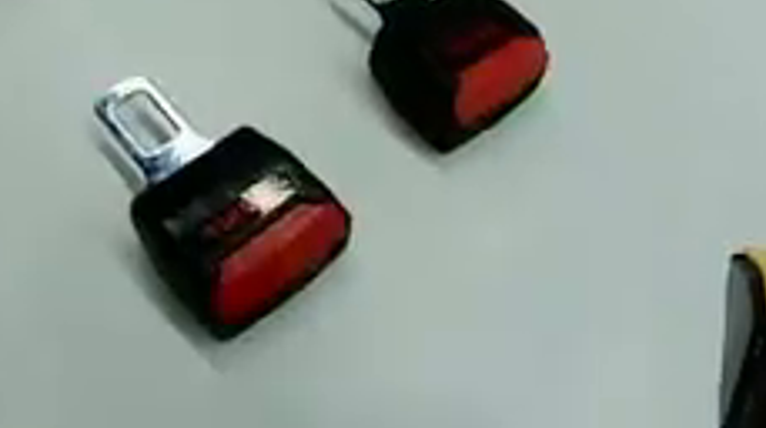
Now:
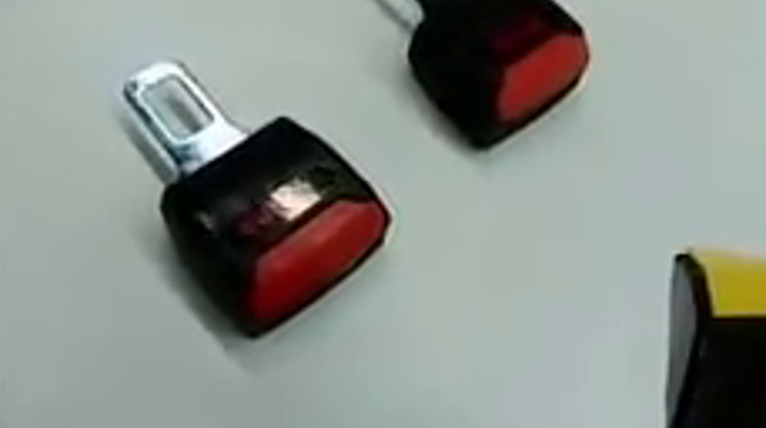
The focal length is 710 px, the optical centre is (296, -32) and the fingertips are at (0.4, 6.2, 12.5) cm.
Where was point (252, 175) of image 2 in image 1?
[216, 182]
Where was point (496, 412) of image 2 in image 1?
[467, 405]
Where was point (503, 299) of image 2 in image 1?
[469, 295]
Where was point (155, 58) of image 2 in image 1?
[126, 74]
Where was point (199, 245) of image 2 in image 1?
[168, 251]
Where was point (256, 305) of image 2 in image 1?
[221, 307]
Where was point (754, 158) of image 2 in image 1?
[726, 149]
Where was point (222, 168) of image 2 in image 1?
[187, 176]
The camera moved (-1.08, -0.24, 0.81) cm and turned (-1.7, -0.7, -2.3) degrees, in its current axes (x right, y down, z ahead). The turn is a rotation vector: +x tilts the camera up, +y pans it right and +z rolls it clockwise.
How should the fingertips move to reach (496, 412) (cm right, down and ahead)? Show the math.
Same point in image 1: (467, 405)
Lens distortion: too large to triangulate
Depth ≈ 16.7 cm
Right of the camera ≈ 5.7 cm
Down from the camera ≈ 12.6 cm
Offset = (right, down, depth) − fingertips = (5.7, 12.6, 16.7) − (0.4, 6.2, 12.5) = (5.3, 6.4, 4.2) cm
Between the fingers? no
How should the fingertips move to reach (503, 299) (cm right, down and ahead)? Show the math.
Same point in image 1: (469, 295)
Lens distortion: too large to triangulate
Depth ≈ 19.3 cm
Right of the camera ≈ 6.3 cm
Down from the camera ≈ 10.1 cm
Offset = (right, down, depth) − fingertips = (6.3, 10.1, 19.3) − (0.4, 6.2, 12.5) = (5.9, 3.9, 6.8) cm
Between the fingers? no
